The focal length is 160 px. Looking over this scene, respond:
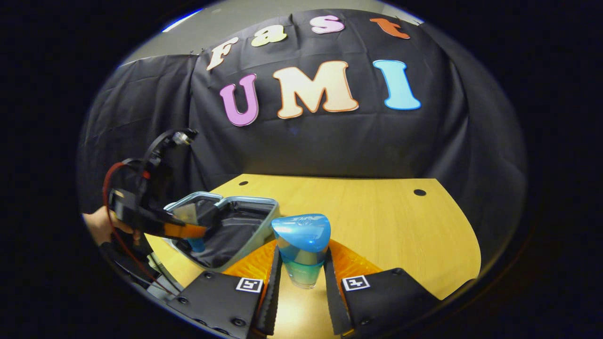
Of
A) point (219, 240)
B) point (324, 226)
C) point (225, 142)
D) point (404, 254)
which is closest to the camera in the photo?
point (324, 226)

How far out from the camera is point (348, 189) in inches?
24.71

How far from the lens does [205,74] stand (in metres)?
0.700

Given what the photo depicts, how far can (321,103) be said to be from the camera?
2.094 ft

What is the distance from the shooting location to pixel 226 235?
404mm

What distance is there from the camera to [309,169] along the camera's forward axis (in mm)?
788

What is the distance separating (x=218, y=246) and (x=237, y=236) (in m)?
0.076

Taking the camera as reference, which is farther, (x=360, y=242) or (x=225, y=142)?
(x=225, y=142)

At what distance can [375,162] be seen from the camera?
673 mm

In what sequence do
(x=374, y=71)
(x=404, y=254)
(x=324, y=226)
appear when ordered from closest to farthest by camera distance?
(x=324, y=226) < (x=404, y=254) < (x=374, y=71)

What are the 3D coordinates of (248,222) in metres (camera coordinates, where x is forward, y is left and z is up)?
(0.462, 0.179, -0.192)

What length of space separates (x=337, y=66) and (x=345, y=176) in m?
0.644

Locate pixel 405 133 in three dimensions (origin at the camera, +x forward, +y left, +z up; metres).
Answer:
(0.568, -0.501, 0.216)

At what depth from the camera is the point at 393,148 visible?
24.26 inches

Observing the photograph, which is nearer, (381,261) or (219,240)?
(381,261)

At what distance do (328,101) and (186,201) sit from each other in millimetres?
850

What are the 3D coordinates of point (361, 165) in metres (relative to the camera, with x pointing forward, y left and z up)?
(0.699, -0.296, 0.046)

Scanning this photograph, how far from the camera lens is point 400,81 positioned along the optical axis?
0.474 metres

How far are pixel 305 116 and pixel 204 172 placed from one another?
0.900 meters

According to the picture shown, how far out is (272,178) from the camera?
0.838m

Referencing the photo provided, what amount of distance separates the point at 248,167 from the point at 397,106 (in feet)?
3.013

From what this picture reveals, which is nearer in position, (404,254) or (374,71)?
(404,254)

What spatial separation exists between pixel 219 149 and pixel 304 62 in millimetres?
801
